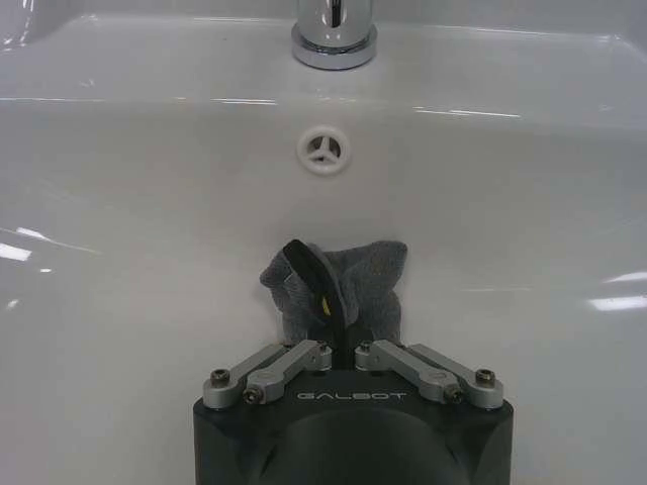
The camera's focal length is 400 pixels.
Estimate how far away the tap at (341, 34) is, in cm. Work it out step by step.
True size ≈ 4.9 cm
Edges: (292, 34), (376, 34)
Size in the image = 376 - 292 = 84 px
Distance from the camera = focal length · true size / size in the image = 400 · 4.9 / 84 = 23.3 cm
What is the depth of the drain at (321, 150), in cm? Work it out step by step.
True size ≈ 2.9 cm
Edges: (297, 150), (350, 150)
Size in the image = 350 - 297 = 53 px
Distance from the camera = focal length · true size / size in the image = 400 · 2.9 / 53 = 21.9 cm
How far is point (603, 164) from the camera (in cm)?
20.3
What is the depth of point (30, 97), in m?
0.214
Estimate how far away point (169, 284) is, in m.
0.256
